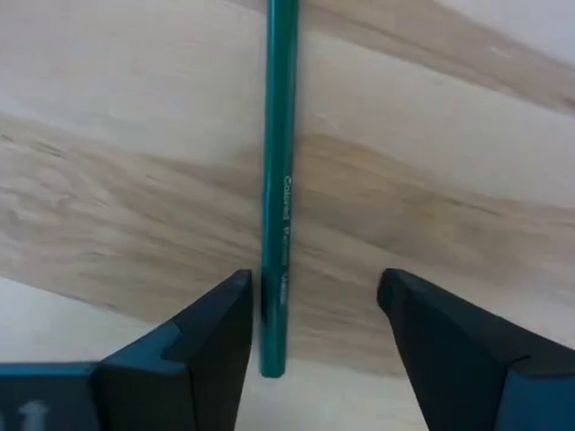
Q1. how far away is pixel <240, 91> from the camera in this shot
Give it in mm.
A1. 92 mm

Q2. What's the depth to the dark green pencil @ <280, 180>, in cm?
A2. 9.4 cm

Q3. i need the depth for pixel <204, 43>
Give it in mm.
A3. 89 mm

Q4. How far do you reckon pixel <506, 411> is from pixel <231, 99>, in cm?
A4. 8.1 cm

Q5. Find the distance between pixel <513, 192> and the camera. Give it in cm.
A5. 9.8 cm

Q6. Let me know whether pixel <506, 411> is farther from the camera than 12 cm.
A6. No

